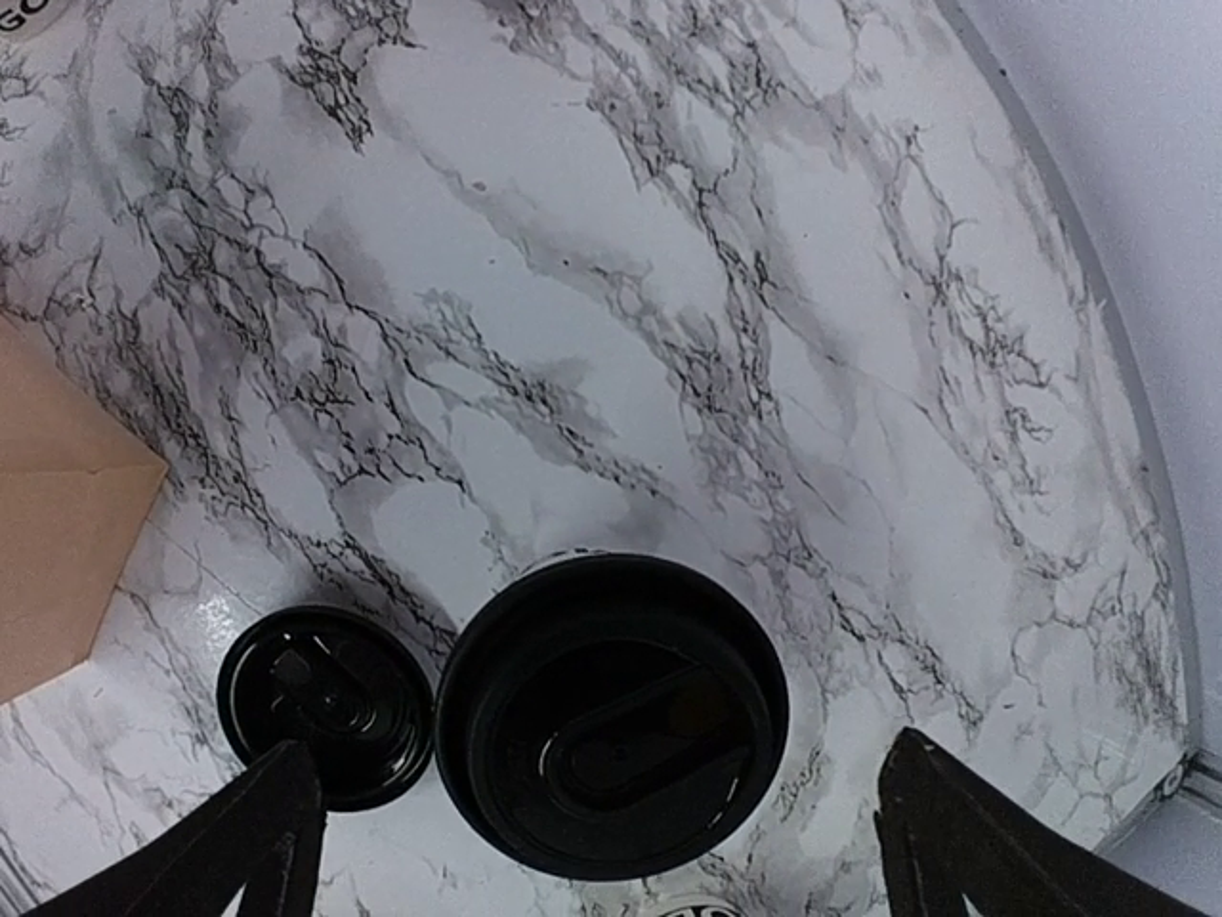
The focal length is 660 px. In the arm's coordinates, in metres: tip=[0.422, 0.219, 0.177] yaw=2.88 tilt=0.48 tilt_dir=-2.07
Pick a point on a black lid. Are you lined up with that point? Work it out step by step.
Black lid: pixel (613, 705)
Where the gripper would land: (576, 695)
Gap right in the picture ≈ 0.008 m
Gap up in the picture ≈ -0.003 m
Picture right, in the arm's axes = (cos(yaw), sin(yaw)) = (cos(2.88), sin(2.88)) = (-0.966, 0.259)
Picture up, in the arm's axes = (-sin(yaw), cos(yaw)) = (-0.259, -0.966)
Move = gap right × picture right + gap up × picture up = 0.008 × (-0.966, 0.259) + (-0.003) × (-0.259, -0.966) = (-0.007, 0.005) m
Target = tip + move = (0.422, 0.219) + (-0.007, 0.005) = (0.415, 0.224) m
Length of the move = √((-0.007)² + 0.005²) = 0.009 m
Lined up (within 0.02 m)? 0.009 < 0.02, so yes
